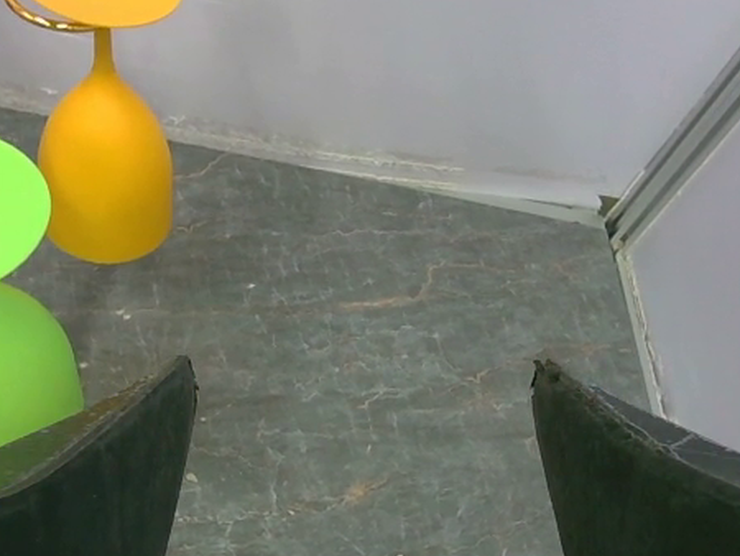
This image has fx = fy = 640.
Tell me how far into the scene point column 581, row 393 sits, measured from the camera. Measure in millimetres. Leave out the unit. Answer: 118
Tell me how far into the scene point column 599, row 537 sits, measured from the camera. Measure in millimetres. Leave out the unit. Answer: 106
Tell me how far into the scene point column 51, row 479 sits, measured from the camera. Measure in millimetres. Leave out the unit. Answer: 81
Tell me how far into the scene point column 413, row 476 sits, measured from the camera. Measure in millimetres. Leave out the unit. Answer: 492
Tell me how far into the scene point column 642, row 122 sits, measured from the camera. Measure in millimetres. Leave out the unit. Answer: 652
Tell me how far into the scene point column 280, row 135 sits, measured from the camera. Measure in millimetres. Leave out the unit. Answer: 652
